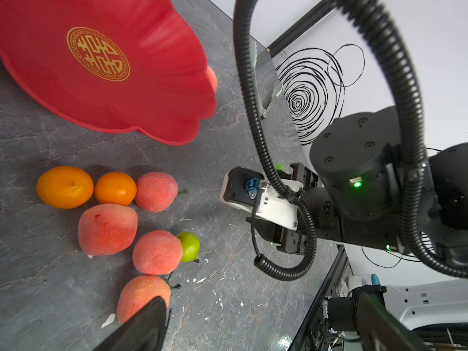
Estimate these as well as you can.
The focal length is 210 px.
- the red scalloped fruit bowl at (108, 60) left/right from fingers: left: 182 mm
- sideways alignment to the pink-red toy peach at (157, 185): left: 107 mm
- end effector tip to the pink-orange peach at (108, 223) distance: 144 mm
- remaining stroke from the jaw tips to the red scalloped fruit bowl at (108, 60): 217 mm
